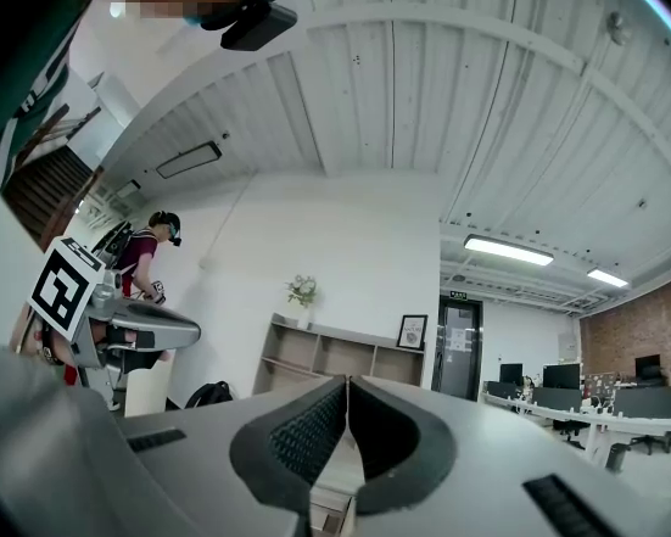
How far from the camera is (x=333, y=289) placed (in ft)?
3.98

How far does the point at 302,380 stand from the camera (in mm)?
991

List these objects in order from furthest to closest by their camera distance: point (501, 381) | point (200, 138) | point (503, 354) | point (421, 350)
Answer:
point (503, 354)
point (501, 381)
point (200, 138)
point (421, 350)

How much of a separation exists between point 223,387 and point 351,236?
140.7cm

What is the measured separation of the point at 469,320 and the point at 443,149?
3436 mm

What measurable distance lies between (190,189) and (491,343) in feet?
19.94

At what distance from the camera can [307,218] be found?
153.1cm

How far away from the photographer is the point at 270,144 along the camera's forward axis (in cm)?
170.7

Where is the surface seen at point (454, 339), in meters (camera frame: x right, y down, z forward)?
(2.432, 1.421, 3.150)

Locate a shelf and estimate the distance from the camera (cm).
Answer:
(331, 353), 103.2 cm

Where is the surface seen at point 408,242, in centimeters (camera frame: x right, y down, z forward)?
(52.4, -19.0, 126.2)

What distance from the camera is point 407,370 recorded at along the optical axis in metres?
0.90

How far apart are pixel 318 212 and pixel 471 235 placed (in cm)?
155.0

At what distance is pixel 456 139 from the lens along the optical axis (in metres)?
1.23

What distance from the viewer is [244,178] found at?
2055 mm

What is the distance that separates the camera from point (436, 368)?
9.830 ft

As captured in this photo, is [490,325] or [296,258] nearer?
[296,258]

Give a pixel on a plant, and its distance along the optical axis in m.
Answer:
(302,291), 1.087 m

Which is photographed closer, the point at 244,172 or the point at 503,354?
the point at 244,172
